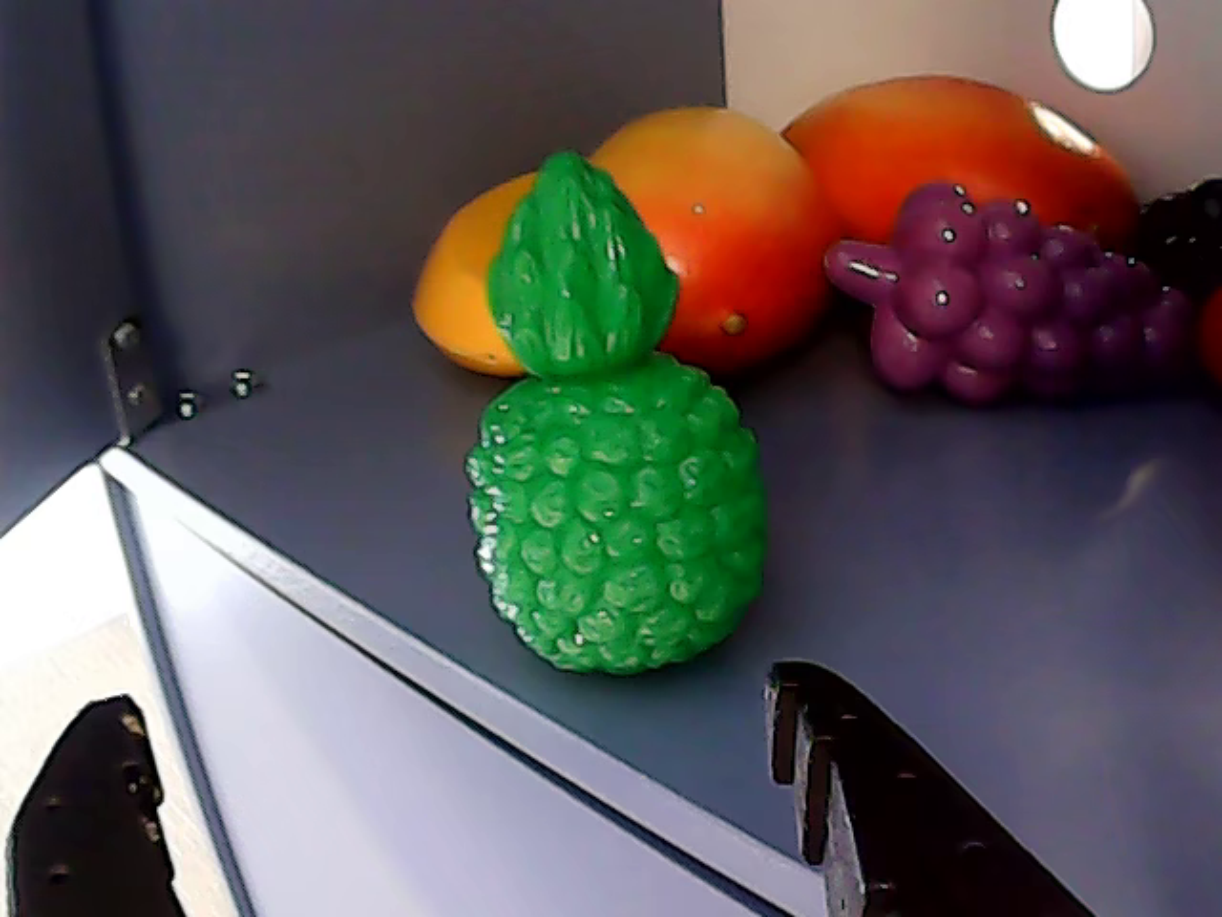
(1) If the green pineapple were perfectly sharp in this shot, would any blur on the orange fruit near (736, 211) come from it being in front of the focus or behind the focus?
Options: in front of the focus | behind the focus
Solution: behind the focus
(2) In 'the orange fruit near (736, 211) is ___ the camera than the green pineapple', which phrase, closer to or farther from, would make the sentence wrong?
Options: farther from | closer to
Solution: closer to
